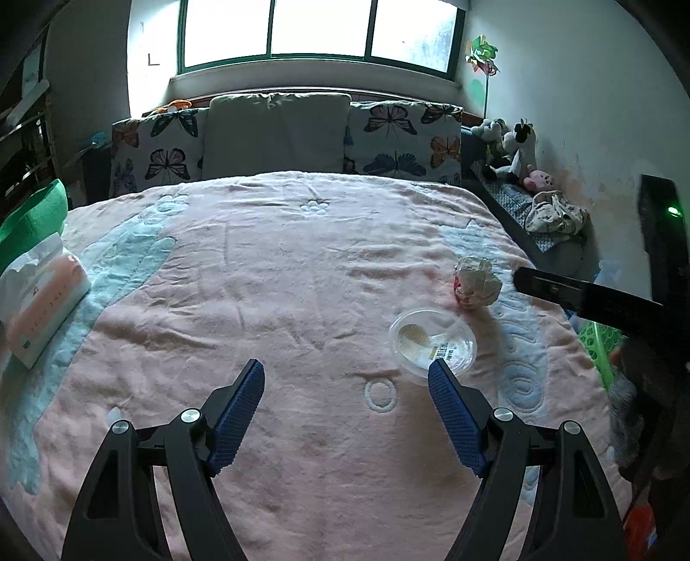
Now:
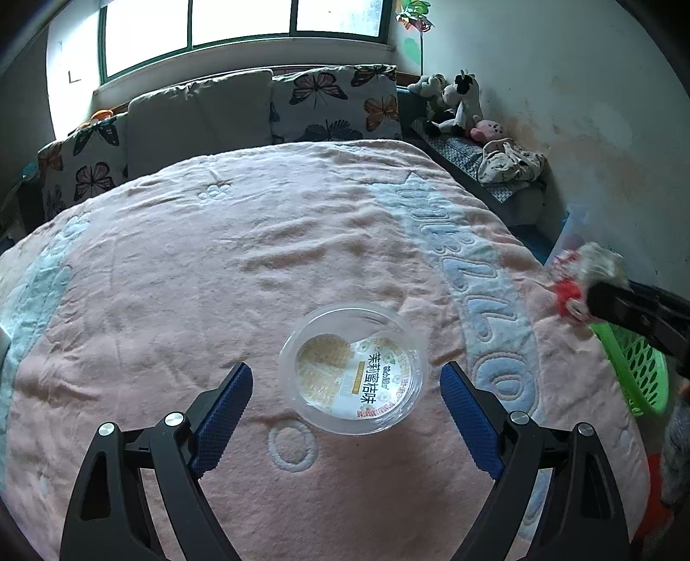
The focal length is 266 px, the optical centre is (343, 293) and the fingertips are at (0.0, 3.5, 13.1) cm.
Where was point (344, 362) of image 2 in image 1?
[424, 344]
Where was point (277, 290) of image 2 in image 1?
[374, 293]
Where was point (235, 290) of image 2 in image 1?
[343, 287]
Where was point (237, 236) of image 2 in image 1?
[342, 248]
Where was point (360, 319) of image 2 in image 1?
[437, 318]
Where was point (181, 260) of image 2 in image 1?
[295, 256]
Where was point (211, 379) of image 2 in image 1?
[326, 344]
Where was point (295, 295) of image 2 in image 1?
[387, 299]
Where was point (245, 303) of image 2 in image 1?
[352, 298]
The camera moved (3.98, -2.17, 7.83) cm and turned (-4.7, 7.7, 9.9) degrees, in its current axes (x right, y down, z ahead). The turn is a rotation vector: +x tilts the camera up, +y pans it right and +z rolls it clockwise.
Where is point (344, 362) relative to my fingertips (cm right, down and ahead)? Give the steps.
Match in image 1: (424, 344)
Lens distortion: small
Without the rotation = (424, 344) rotated by (4.7, -7.7, -9.9) degrees = (391, 309)
Parallax in y = 309 − 362 = -53 px
Pixels from centre = 309 − 293 = 16 px
Depth = (focal length × move down − pixels from centre × move ahead) ÷ parallax = (266 × (-2.17) − 16 × 7.83) ÷ (-53) = (-577.22 − 125.28) ÷ (-53) = -702.5 ÷ (-53) = 13.3 cm
Right of the camera = (x − centre x) × depth ÷ focal length = (344 − 343) × 13.3 ÷ 266 = 0.1 cm
Down from the camera = (y − centre y) × depth ÷ focal length = (362 − 293) × 13.3 ÷ 266 = 3.5 cm
From the fingertips = (right, down, depth) − fingertips = (0.1, 3.5, 13.3) − (0.0, 3.5, 13.1) = (0.1, 0.0, 0.2) cm
Between the fingers? yes
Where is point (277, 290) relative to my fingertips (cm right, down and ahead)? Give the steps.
Match in image 1: (374, 293)
Lens distortion: small
Without the rotation = (374, 293) rotated by (4.7, -7.7, -9.9) degrees = (336, 269)
Parallax in x = 336 − 277 = 59 px
Pixels from centre = 336 − 343 = -7 px
Depth = (focal length × move right − pixels from centre × move ahead) ÷ parallax = (266 × 3.98 − (-7) × 7.83) ÷ 59 = (1058.68 − (-54.81)) ÷ 59 = 1113.49 ÷ 59 = 18.9 cm
Right of the camera = (x − centre x) × depth ÷ focal length = (277 − 343) × 18.9 ÷ 266 = -4.7 cm
Down from the camera = (y − centre y) × depth ÷ focal length = (290 − 293) × 18.9 ÷ 266 = -0.2 cm
From the fingertips = (right, down, depth) − fingertips = (-4.7, -0.2, 18.9) − (0.0, 3.5, 13.1) = (-4.7, -3.7, 5.8) cm
Between the fingers? no
